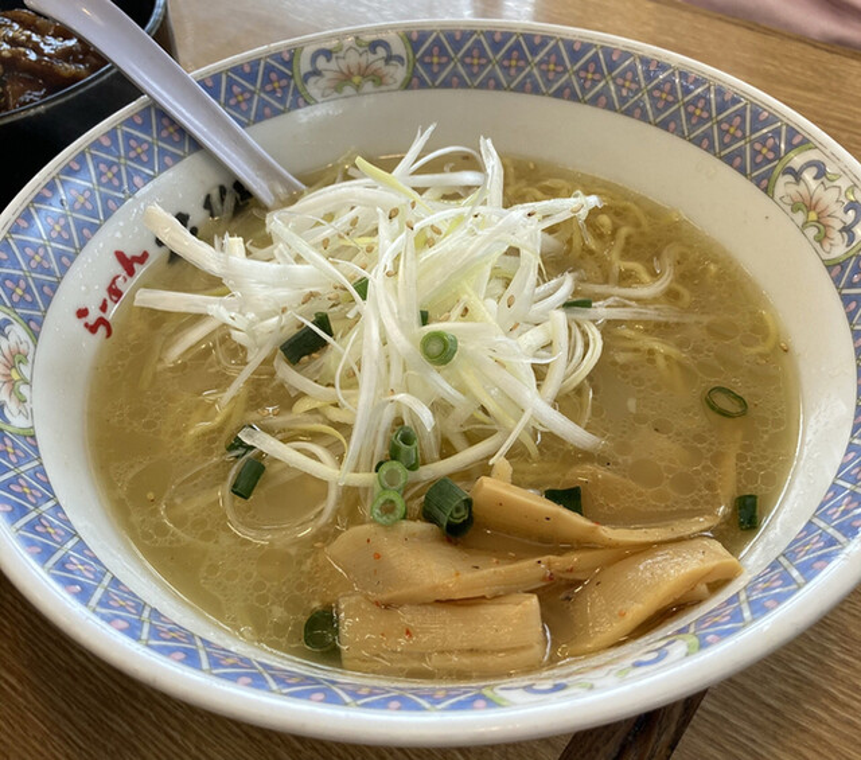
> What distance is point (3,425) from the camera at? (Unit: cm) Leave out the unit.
28.9
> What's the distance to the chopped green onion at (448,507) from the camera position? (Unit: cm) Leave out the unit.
29.3
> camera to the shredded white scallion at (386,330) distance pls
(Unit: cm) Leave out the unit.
31.8
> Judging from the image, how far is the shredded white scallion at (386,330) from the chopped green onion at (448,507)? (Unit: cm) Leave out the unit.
5.3
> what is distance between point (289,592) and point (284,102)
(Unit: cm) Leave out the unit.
16.8
